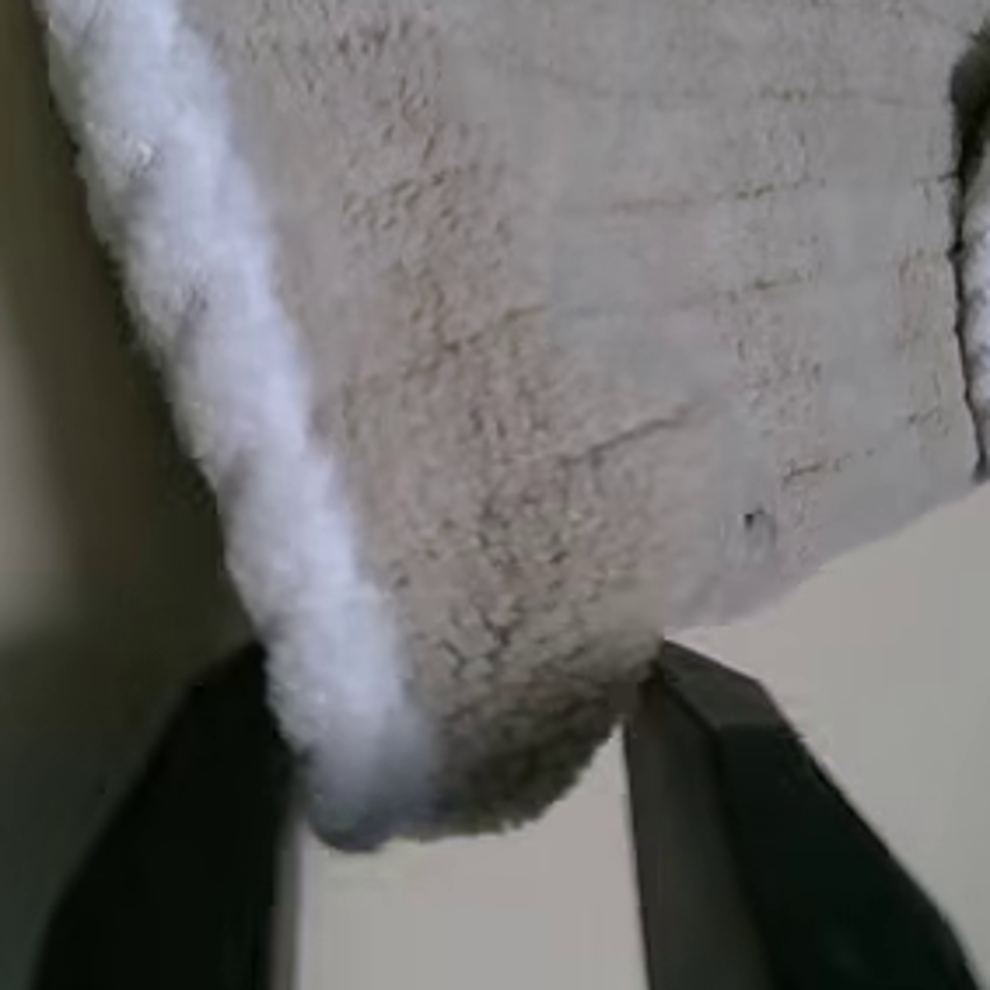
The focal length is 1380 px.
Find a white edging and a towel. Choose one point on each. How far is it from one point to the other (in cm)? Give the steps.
White edging: at (176, 208), depth ~ 9.7 cm
Towel: at (533, 50), depth ~ 12.6 cm
Gap in the image plane ~ 3.6 cm
Depth gap = 12.6 - 9.7 = 2.9 cm
Total distance = sqrt(gap in the image plane**2 + depth gap**2) = sqrt(3.6**2 + 2.9**2) = 4.6 cm
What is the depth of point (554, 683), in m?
0.112
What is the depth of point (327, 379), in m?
0.106
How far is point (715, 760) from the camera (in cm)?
9.5
